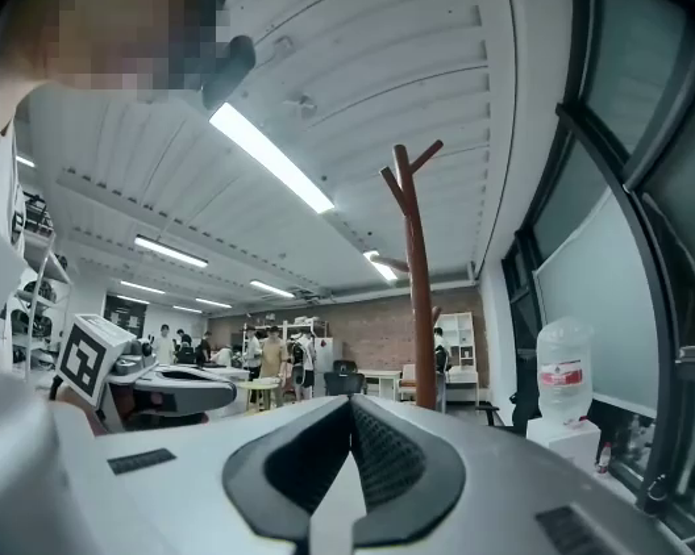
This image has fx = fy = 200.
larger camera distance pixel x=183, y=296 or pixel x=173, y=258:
pixel x=183, y=296
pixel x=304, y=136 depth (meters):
1.5
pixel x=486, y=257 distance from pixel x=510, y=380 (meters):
2.0
